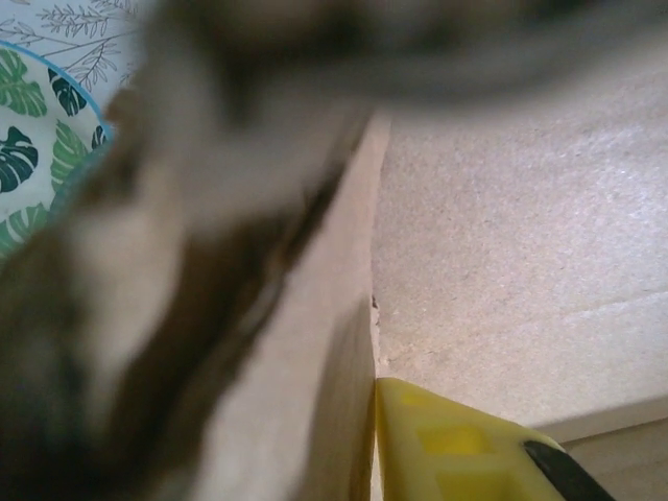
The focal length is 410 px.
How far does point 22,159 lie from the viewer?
19.7 centimetres

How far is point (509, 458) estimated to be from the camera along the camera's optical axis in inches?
2.40

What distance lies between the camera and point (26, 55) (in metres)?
0.165

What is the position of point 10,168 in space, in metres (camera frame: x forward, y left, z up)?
(0.195, 0.159, 0.040)

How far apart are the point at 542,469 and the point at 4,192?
241 millimetres

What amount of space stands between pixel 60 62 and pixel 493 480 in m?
0.277

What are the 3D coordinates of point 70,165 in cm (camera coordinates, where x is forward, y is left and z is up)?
(19.8, 13.1, 4.2)

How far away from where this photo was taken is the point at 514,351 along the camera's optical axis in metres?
0.232

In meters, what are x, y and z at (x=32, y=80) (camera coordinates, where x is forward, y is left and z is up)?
(0.172, 0.130, 0.073)

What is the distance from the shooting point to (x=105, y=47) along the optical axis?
0.230 m

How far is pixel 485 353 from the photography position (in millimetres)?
228

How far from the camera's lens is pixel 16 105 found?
184mm

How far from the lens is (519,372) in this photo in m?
0.233

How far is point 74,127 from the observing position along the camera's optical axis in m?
0.179
